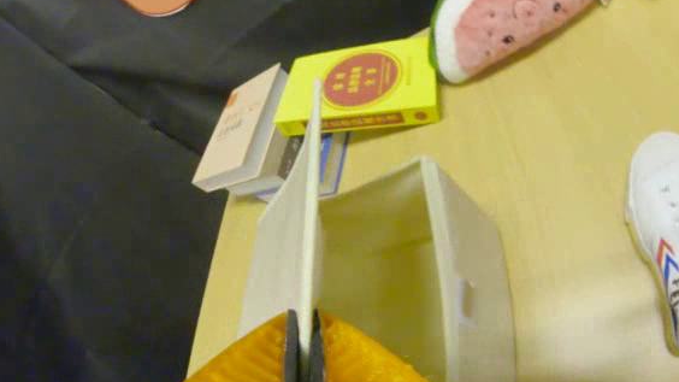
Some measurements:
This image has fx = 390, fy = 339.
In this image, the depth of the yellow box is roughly 61.9 centimetres.
